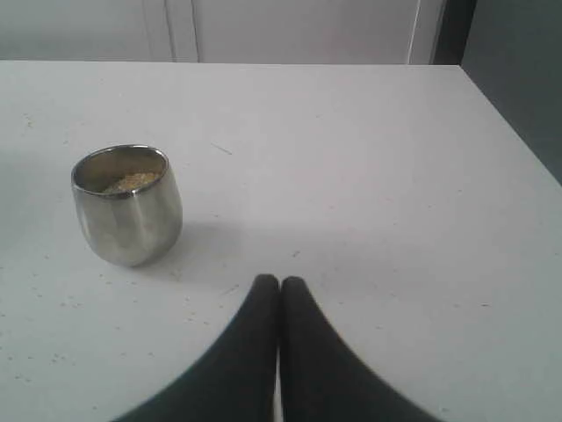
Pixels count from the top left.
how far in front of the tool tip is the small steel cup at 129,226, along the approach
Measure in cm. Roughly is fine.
18cm forward.
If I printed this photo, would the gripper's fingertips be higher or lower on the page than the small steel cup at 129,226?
In the photo, the gripper's fingertips appear lower than the small steel cup at 129,226.
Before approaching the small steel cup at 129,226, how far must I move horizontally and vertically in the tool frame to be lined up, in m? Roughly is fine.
It's 0.10m left and 0.06m down in the gripper's frame.
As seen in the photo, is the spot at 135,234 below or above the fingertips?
The spot at 135,234 appears above the fingertips in the photo.
